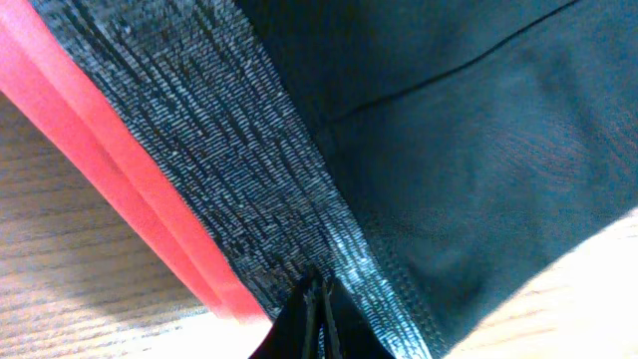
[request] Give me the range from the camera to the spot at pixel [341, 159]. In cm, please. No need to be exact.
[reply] Estimated at 9 cm.
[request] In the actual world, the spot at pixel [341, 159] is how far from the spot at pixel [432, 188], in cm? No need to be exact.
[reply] Roughly 3 cm in a straight line.
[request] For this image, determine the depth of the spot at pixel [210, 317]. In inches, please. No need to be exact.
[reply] Depth: 4 in.
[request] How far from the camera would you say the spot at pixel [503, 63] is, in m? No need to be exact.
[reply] Roughly 0.10 m.
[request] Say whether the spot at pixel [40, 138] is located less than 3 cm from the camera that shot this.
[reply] no
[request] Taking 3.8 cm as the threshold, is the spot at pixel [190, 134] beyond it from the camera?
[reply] yes
